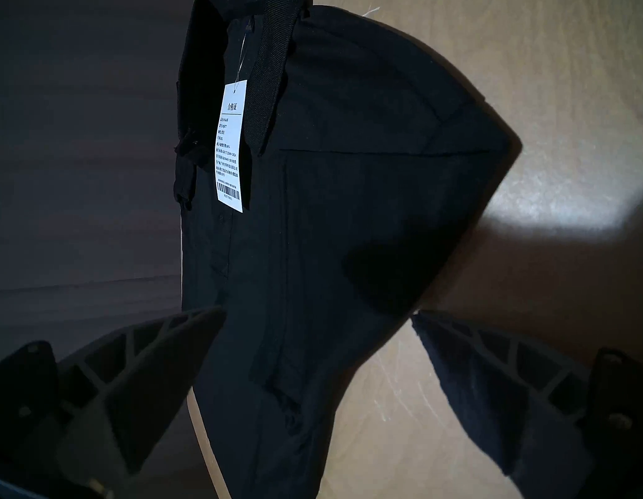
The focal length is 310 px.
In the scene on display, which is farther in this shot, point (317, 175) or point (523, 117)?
point (317, 175)

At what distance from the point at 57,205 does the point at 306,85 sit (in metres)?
1.12

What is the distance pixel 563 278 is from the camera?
77 millimetres

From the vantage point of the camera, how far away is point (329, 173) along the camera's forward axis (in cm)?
15.3

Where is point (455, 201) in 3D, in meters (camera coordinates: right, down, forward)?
(0.044, -0.015, 0.095)

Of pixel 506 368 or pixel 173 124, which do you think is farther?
pixel 173 124

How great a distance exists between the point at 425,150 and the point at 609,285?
0.07 meters

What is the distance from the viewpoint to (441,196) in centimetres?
9.9

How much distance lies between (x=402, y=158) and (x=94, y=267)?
1.27m

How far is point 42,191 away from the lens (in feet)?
2.73

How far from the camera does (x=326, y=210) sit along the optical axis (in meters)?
0.16

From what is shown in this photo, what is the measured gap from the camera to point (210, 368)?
1.554 feet

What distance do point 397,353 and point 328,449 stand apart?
0.11m

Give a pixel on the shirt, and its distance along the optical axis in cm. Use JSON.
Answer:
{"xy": [339, 114], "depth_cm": 14.3}

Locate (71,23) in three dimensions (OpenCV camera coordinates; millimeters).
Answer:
(-696, -610, 628)

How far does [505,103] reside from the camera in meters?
0.08

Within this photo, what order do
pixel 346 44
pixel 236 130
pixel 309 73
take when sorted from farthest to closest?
pixel 236 130, pixel 309 73, pixel 346 44

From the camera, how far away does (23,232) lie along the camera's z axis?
85.3 centimetres
